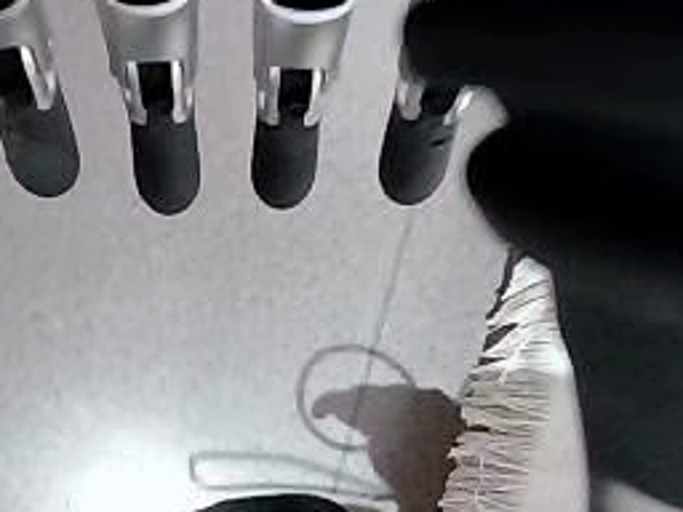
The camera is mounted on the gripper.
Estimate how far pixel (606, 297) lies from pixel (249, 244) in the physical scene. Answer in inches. 22 in
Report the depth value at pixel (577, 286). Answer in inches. 3 in
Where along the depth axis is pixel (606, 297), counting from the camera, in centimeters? 7 cm
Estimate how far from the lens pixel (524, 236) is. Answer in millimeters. 72 mm
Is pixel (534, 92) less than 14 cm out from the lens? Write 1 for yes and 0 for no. 1
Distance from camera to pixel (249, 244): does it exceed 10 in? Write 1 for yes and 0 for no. 1
